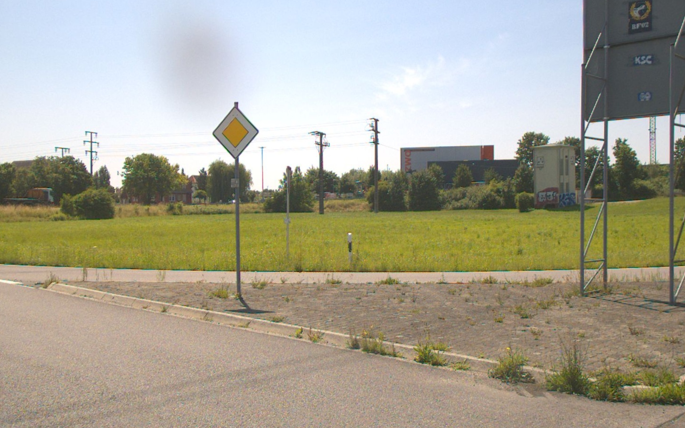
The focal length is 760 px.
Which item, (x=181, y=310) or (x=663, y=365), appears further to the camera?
(x=181, y=310)

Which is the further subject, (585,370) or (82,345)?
(82,345)

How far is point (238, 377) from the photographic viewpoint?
23.1 feet

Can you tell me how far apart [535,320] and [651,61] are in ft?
18.7

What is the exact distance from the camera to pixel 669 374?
21.9 feet

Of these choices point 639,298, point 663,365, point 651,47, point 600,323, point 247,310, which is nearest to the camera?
point 663,365

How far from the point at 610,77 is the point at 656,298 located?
149 inches

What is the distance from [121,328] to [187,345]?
1.62 m

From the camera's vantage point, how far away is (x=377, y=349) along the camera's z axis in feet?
27.6

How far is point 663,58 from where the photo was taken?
1283cm

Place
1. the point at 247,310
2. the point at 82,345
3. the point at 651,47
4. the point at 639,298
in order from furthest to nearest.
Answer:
the point at 651,47, the point at 639,298, the point at 247,310, the point at 82,345

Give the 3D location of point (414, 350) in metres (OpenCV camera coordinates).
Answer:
(0.78, 1.40, 8.19)

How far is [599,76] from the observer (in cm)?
1361

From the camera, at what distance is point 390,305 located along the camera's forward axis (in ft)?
36.8

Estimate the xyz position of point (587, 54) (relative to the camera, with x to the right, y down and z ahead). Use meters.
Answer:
(4.42, -2.74, 13.76)

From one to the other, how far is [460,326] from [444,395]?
296cm

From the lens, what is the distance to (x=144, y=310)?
11607 mm

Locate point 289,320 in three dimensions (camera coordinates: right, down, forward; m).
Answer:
(-0.69, 1.34, 9.97)

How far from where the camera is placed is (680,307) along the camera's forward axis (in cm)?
1104

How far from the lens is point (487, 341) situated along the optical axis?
8613mm

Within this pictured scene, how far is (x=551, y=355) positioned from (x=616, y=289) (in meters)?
6.76

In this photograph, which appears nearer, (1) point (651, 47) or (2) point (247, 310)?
(2) point (247, 310)

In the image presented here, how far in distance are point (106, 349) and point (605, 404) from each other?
5264 millimetres
